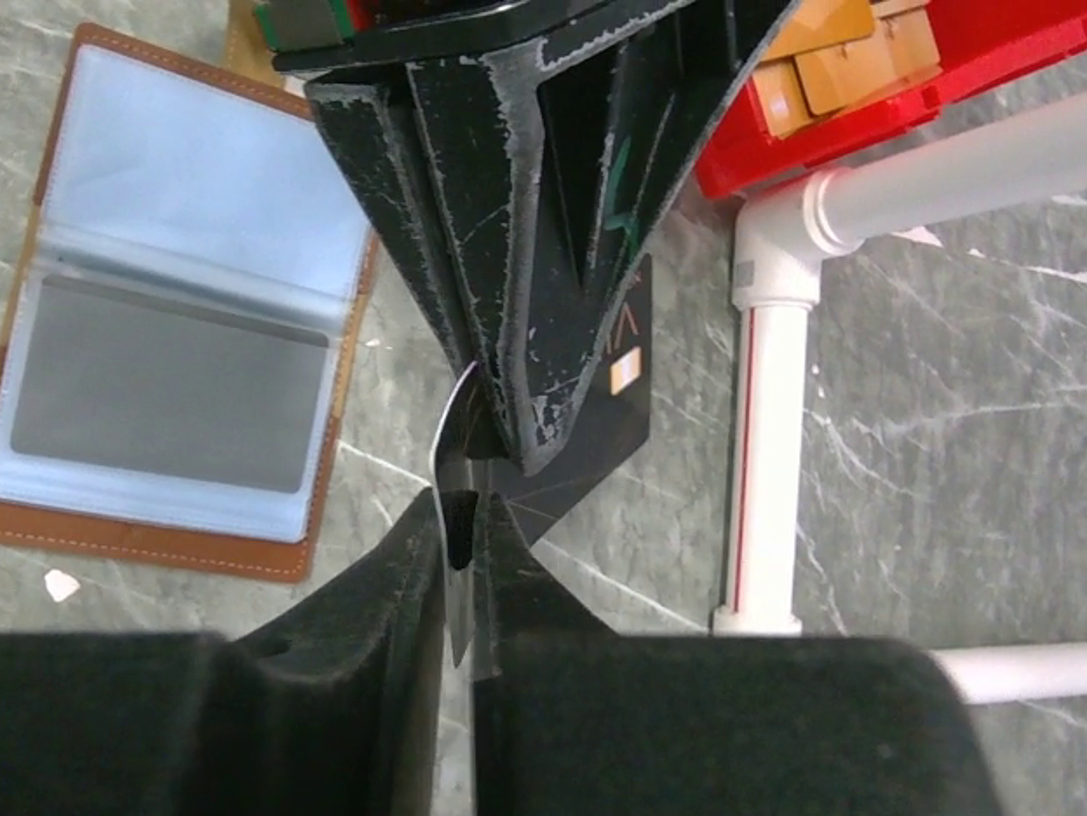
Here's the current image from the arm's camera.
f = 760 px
For the dark grey card versus the card holder at column 154, row 445, the bigger one in real life is the card holder.
For the dark grey card at column 169, row 387 to end up where the card holder at column 154, row 445 is, the camera-frame move is 0.4 cm to the left, 1.8 cm down and 0.2 cm back.
